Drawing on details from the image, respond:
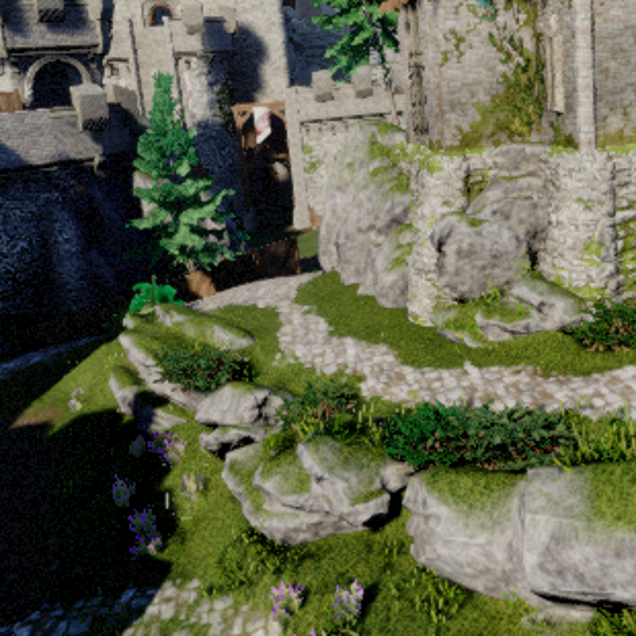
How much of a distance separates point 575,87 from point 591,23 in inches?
68.0

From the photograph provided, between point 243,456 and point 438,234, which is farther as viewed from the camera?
point 438,234

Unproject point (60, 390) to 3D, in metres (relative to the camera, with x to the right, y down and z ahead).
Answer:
(-9.33, 2.42, 24.85)

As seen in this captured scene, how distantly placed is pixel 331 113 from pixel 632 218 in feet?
110

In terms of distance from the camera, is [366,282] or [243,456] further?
[366,282]

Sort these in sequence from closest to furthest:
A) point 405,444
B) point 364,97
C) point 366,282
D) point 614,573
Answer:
point 614,573
point 405,444
point 366,282
point 364,97

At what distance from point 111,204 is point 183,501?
20229mm

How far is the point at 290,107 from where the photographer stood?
47233 millimetres

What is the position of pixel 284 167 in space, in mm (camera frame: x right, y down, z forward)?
(-2911, -13118, 54981)

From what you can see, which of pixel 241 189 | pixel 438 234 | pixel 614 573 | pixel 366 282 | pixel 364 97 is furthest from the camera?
pixel 241 189

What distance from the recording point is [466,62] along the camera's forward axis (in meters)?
19.4

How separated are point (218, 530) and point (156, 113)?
770 inches

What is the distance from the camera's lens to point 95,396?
2380 centimetres

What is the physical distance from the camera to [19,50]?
107ft

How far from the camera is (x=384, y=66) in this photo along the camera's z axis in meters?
29.4

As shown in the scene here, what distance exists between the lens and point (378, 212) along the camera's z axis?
24.2 metres

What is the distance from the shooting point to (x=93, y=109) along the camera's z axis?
31000 millimetres

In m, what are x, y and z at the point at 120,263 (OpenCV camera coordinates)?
(-10.01, -2.94, 33.41)

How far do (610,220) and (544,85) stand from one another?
4.99m

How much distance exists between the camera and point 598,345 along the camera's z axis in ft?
52.2

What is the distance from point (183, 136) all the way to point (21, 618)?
66.8 feet

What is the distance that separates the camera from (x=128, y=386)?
2176 centimetres

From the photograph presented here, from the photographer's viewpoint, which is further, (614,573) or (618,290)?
(618,290)
